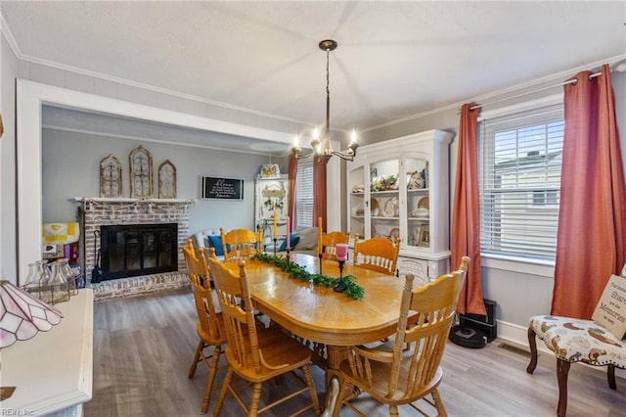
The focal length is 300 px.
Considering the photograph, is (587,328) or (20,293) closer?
(20,293)

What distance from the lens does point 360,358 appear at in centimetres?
164

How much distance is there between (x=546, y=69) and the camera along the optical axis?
252 centimetres

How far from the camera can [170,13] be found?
1.78m

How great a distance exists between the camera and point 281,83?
9.16 ft

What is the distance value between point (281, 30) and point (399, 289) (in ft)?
5.96

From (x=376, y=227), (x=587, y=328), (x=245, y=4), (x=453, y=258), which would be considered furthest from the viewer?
(x=376, y=227)

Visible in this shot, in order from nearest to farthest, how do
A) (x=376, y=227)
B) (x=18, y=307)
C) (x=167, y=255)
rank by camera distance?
1. (x=18, y=307)
2. (x=376, y=227)
3. (x=167, y=255)

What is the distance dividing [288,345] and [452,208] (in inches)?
95.1

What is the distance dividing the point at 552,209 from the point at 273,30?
9.22ft

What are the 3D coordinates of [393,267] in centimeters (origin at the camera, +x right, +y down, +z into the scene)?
(67, 49, 250)

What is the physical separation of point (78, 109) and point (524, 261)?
422 cm

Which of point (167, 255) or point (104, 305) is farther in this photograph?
point (167, 255)

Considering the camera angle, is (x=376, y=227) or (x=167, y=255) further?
(x=167, y=255)

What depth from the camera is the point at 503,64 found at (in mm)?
2434

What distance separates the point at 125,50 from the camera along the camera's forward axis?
7.20 ft

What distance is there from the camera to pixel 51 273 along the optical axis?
162 cm

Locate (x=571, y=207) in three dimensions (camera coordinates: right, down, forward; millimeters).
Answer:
(2129, -12, 2488)

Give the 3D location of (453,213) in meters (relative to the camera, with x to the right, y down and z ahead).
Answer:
(1.50, 0.06, 3.24)

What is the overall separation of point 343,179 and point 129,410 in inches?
138

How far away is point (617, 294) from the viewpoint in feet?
6.81

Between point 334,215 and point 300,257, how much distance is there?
1.46 metres

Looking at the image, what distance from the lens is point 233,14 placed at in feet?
5.83
